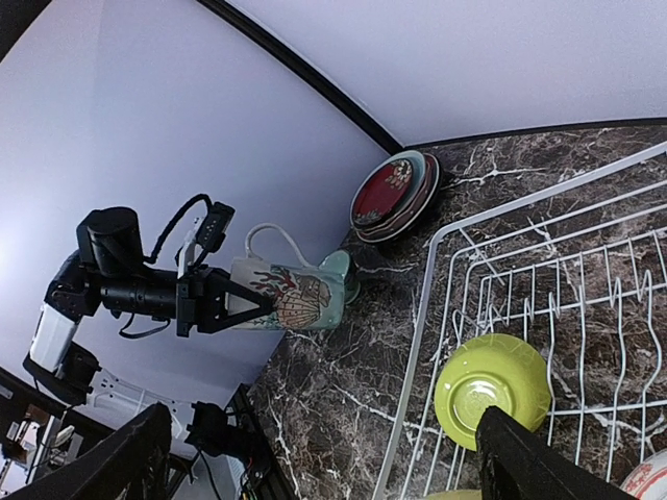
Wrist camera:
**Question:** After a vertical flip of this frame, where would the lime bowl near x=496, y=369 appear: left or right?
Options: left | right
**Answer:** right

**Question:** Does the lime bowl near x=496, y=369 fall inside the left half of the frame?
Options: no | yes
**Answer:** no

